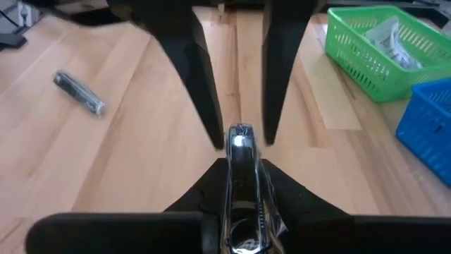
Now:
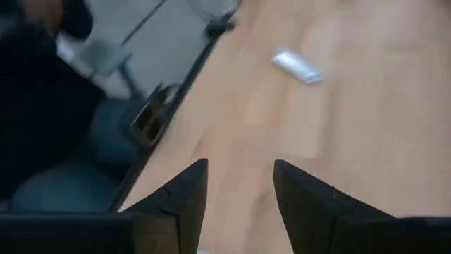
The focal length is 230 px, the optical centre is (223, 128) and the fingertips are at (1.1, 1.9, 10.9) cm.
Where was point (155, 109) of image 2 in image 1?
out of view
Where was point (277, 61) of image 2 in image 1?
[61, 86]
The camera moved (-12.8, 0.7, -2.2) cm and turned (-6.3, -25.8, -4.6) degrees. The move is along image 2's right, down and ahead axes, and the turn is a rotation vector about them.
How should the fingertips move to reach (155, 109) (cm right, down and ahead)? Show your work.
In image 1: out of view, so can't triangulate
Depth by eye ≈ 29.2 cm
Right of the camera = (x - centre x) * depth / focal length = (155 - 223) * 29.2 / 230 = -8.6 cm
Down from the camera = (y - centre y) * depth / focal length = (109 - 128) * 29.2 / 230 = -2.4 cm
From the fingertips = (right, down, depth) - fingertips = (-8.6, -2.4, 29.2) - (1.1, 1.9, 10.9) = (-9.7, -4.3, 18.3) cm
Between the fingers? no
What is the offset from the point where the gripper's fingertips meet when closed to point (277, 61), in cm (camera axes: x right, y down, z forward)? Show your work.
In image 1: (61, 86)
Lens distortion: small
Corrected for the turn = (61, 86) rotated by (6.3, 25.8, 4.6) degrees = (187, 61)
Disparity in x = 187 - 277 = -90 px
Pixels from centre = 187 - 223 = -36 px
Depth = (focal length * move right - pixels from centre * move ahead) / disparity = (230 * (-12.8) - (-36) * (-2.2)) / (-90) = (-2944 - 79.2) / (-90) = -3023.2 / (-90) = 33.6 cm
Right of the camera ≈ 8.0 cm
Down from the camera ≈ -9.9 cm
From the fingertips = (right, down, depth) - fingertips = (8.0, -9.9, 33.6) - (1.1, 1.9, 10.9) = (6.9, -11.8, 22.7) cm
Between the fingers? no
